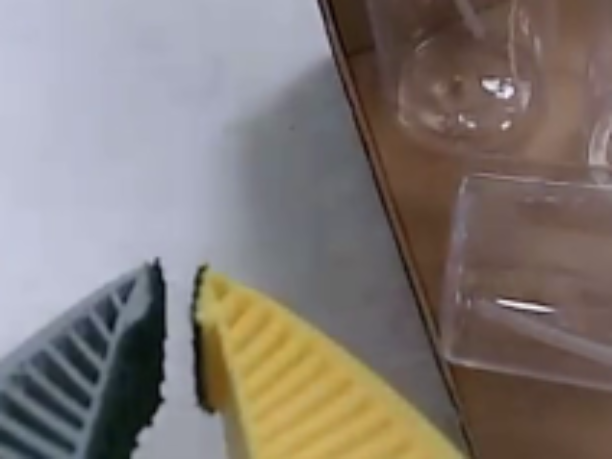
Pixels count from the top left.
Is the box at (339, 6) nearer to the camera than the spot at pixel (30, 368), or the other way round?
spot at pixel (30, 368)
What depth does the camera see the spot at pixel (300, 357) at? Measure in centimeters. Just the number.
11.9
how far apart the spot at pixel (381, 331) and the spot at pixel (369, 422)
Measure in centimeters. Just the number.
11.6
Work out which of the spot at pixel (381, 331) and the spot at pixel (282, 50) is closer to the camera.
spot at pixel (381, 331)
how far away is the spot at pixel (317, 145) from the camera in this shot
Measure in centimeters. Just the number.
25.6
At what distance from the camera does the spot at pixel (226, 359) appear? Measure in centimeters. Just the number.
11.9
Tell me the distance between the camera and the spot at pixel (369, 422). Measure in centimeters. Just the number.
10.6
